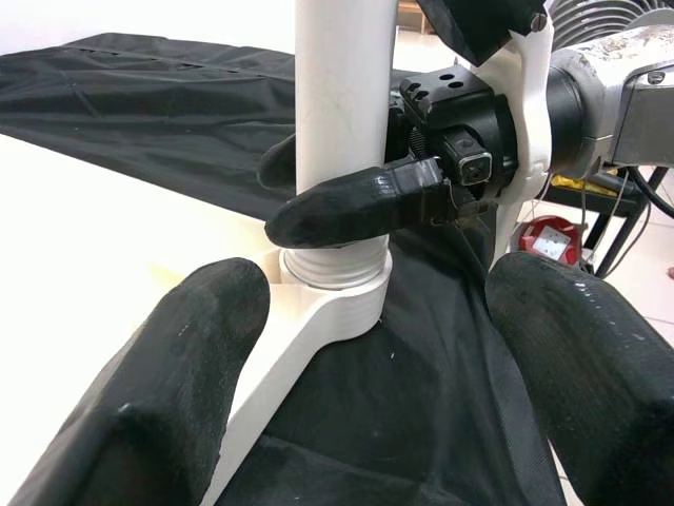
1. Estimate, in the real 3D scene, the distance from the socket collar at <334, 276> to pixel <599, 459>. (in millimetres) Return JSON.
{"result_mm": 138}
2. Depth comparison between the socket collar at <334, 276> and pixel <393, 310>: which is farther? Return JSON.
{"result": "pixel <393, 310>"}
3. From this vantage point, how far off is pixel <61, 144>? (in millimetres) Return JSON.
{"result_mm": 365}
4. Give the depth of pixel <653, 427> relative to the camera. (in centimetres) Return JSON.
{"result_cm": 5.5}
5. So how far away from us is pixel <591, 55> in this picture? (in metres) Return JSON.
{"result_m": 0.186}
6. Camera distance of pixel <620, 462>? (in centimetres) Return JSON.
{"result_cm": 5.9}
